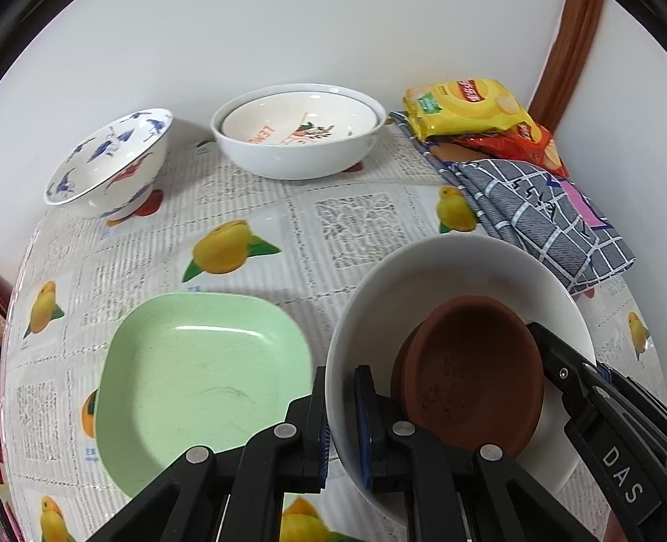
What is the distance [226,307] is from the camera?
17.9 centimetres

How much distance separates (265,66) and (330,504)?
47.4cm

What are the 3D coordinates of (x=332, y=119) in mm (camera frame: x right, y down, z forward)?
(-3, -207, 347)

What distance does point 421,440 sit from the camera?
0.065m

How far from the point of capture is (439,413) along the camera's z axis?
0.103 meters

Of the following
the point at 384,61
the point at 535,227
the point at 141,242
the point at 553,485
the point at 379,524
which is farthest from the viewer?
the point at 384,61

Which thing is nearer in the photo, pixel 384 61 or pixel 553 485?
pixel 553 485

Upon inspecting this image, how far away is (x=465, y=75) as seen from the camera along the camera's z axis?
0.380 metres

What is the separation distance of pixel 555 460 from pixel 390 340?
0.100 m

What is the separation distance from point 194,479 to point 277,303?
0.554 feet

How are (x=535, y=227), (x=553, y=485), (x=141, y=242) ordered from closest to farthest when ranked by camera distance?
(x=553, y=485)
(x=535, y=227)
(x=141, y=242)

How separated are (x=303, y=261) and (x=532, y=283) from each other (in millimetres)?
178

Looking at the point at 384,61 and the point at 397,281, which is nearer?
the point at 397,281

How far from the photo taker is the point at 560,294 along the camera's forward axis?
101mm

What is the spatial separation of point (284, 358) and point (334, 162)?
0.619ft

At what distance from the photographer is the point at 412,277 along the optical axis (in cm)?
11.6

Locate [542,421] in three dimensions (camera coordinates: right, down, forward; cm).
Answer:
(10.2, 7.0, 9.6)

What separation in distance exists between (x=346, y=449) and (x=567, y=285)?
0.835ft

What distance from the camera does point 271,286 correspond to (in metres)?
0.226

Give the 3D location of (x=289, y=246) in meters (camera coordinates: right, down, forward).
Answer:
(-0.039, -0.022, 0.248)

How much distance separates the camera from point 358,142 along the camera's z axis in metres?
0.250

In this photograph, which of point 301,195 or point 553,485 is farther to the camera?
point 301,195

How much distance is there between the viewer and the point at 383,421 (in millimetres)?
77
